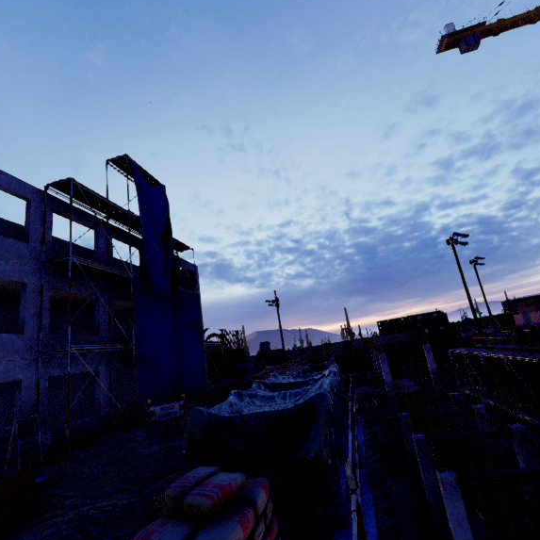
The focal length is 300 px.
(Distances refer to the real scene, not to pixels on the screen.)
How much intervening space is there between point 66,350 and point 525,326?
93.4 ft

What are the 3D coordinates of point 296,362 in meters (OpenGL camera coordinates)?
(4.21, -14.75, -47.77)

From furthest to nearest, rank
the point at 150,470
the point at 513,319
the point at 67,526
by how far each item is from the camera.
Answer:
the point at 513,319 → the point at 150,470 → the point at 67,526

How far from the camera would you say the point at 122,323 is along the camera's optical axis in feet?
78.4

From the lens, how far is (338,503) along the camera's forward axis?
171 inches

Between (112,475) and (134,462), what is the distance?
101 cm

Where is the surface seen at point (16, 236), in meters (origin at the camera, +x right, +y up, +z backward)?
(-14.34, 1.90, -17.29)

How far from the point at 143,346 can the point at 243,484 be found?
15419 mm

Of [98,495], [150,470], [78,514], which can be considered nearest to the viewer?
[78,514]

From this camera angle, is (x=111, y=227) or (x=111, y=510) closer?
(x=111, y=510)

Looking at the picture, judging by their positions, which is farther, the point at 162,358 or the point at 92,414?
the point at 92,414

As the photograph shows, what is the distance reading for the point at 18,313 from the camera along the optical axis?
16482 mm

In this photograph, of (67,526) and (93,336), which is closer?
(67,526)

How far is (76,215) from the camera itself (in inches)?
655

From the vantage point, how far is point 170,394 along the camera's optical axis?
1841 cm

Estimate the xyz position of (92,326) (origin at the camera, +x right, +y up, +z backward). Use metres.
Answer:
(-12.30, -3.95, -21.09)

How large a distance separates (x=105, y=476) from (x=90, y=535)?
3609 mm

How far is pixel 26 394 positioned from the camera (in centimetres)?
1220

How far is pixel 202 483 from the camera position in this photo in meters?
3.20

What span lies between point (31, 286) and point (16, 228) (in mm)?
6439

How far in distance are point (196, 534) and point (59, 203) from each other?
17531mm

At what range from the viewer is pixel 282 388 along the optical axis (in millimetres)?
8286

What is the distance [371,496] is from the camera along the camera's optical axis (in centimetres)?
501
